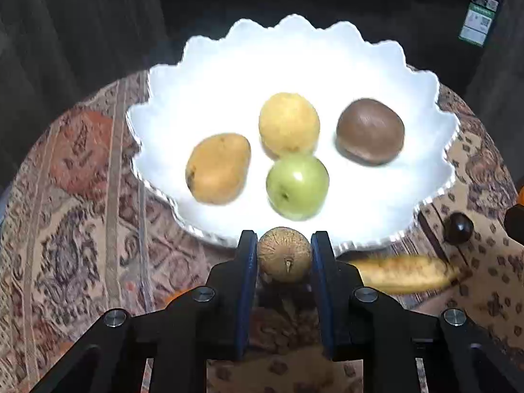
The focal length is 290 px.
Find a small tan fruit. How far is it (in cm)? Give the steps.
Location: (285, 255)
Edges: (284, 227), (284, 283)
Span in pixels = 283 - 227 = 56 px
Physical span: about 2.2 cm
Depth = focal length * physical span / span in pixels = 290 * 2.2 / 56 = 11.4 cm
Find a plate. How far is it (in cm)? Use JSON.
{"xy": [402, 70], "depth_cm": 28.2}
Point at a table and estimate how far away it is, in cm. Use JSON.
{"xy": [63, 233], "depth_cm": 21.9}
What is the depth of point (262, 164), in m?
0.266
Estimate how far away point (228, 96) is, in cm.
30.5
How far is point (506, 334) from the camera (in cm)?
16.3
